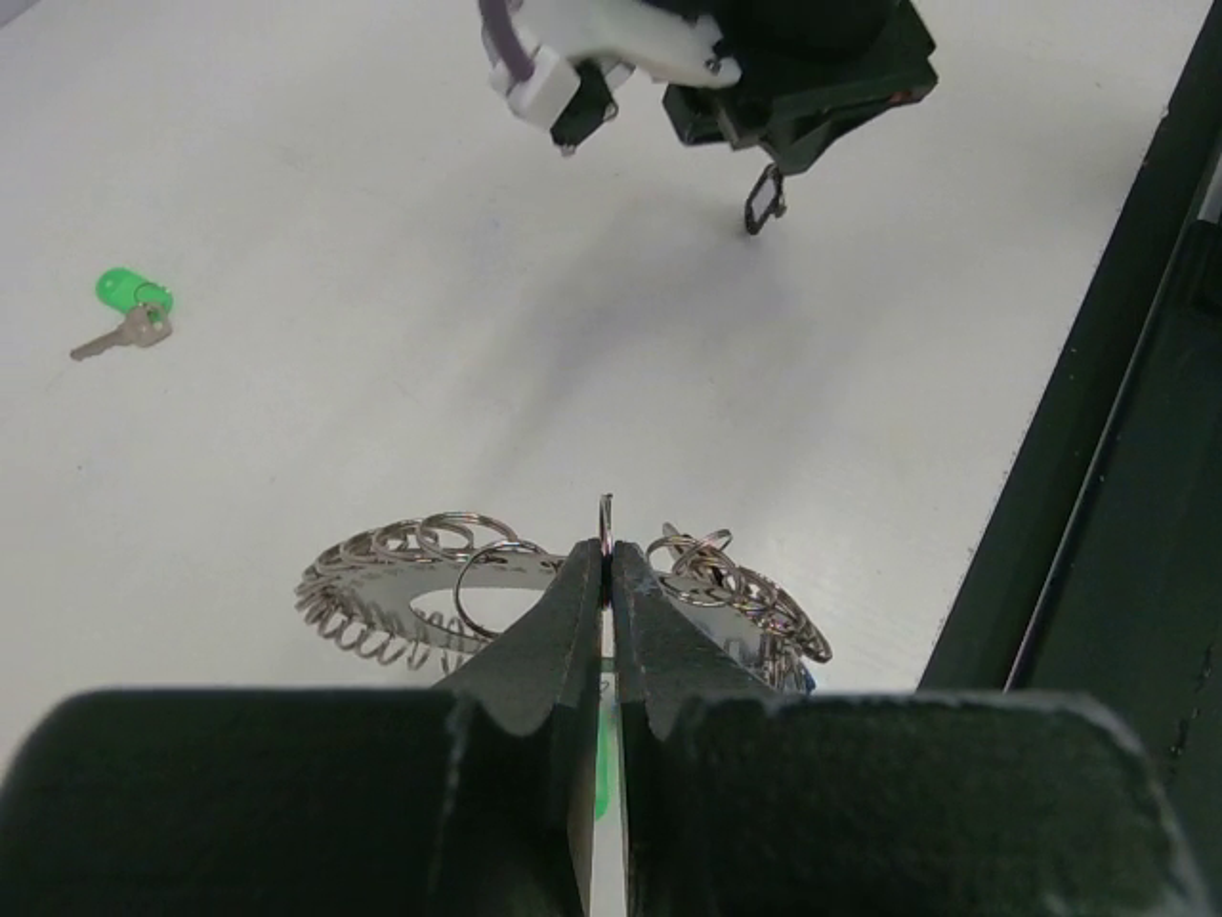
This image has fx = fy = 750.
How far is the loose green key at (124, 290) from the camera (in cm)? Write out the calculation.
Physical size ~ 4.1 cm
Opposite edges: (96, 290), (168, 290)
Size in the image = 168 - 96 = 72 px
Distance from the camera = focal length * physical size / size in the image = 750 * 4.1 / 72 = 42.7 cm
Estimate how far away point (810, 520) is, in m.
0.348
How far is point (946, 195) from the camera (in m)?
0.425
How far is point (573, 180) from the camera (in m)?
0.439
